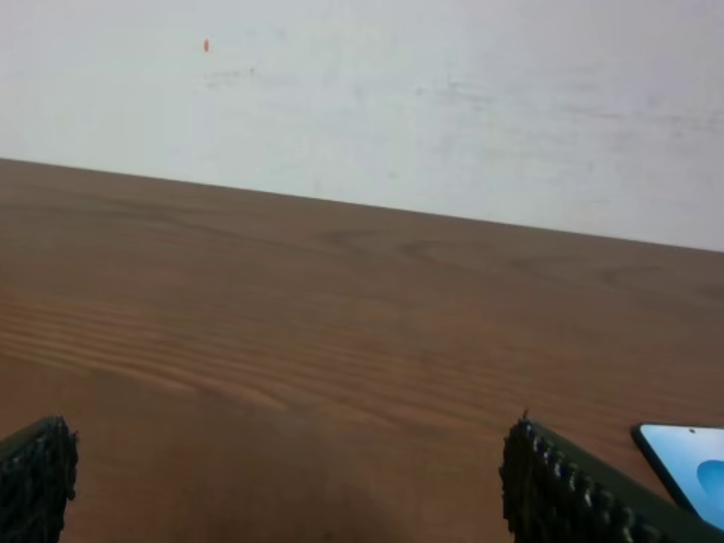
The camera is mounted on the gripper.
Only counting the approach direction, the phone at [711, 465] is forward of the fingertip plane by 14.4 cm.
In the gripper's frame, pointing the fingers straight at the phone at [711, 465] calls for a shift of 25.5 cm to the right and 16.4 cm down.
